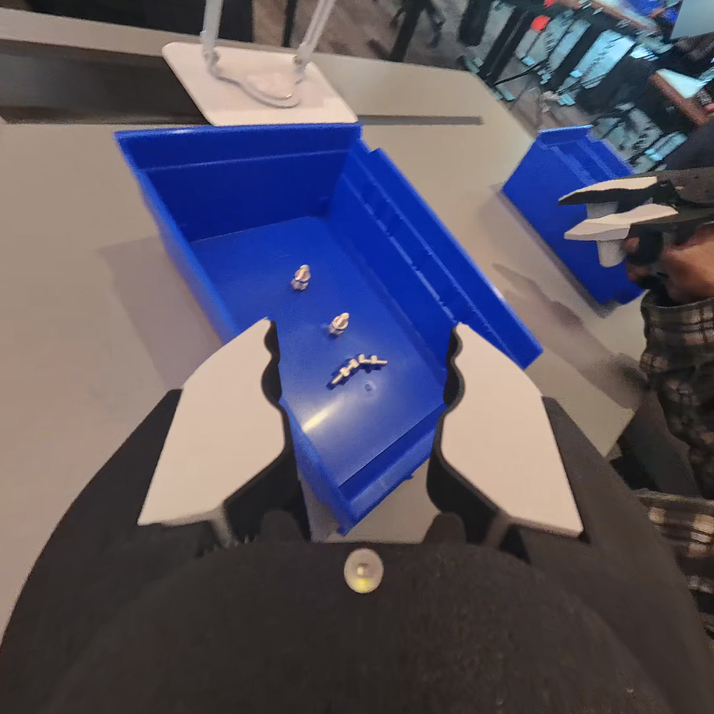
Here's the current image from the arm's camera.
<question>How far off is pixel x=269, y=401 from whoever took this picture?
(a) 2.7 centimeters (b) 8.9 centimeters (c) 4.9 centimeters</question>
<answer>b</answer>
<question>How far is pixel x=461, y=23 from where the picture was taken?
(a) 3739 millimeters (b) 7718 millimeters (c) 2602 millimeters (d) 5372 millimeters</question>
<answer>c</answer>
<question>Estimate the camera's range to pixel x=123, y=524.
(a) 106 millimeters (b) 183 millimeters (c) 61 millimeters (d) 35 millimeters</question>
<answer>c</answer>
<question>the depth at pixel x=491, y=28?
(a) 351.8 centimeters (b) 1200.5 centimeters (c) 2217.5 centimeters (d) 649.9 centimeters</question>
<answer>a</answer>
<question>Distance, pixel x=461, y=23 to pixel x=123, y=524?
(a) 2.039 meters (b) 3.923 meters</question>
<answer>b</answer>
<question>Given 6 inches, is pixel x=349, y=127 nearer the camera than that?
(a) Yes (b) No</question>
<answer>b</answer>
